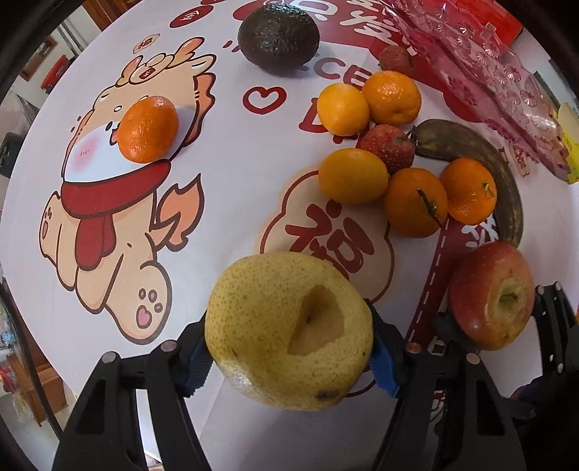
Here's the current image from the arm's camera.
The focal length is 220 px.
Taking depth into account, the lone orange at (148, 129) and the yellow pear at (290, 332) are 131 mm apart.
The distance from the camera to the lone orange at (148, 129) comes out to 99 mm.
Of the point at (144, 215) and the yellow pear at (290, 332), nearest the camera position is the yellow pear at (290, 332).
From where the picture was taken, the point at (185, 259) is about 125 mm away.
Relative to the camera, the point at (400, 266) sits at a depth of 125 mm.
